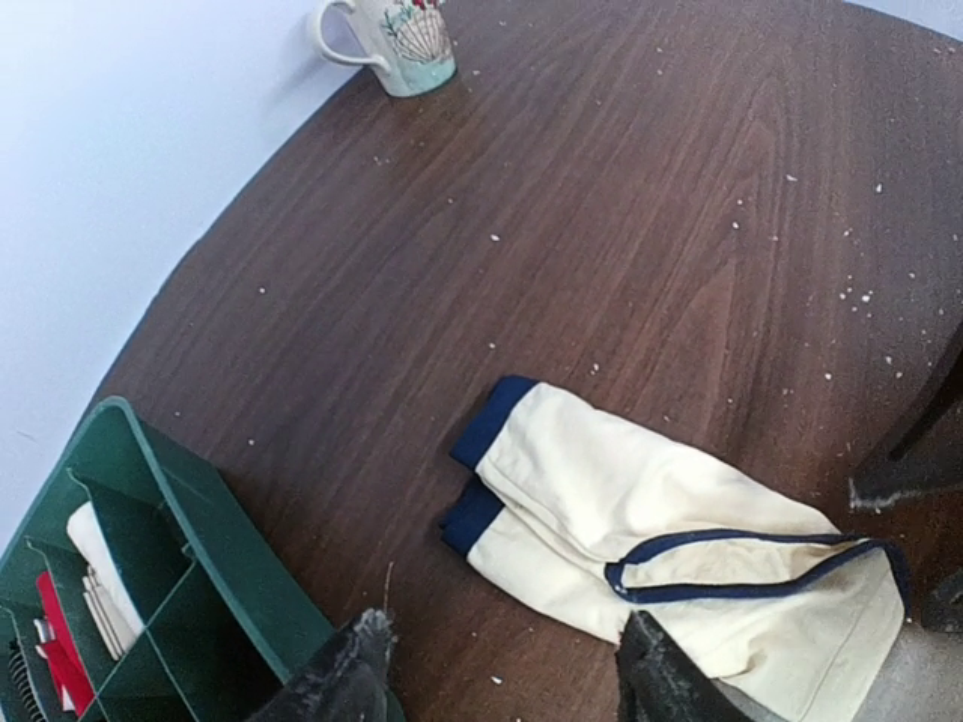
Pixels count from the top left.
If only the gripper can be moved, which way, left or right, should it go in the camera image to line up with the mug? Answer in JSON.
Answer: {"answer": "left"}
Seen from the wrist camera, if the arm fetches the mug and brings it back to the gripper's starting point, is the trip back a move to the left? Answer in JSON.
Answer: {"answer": "no"}
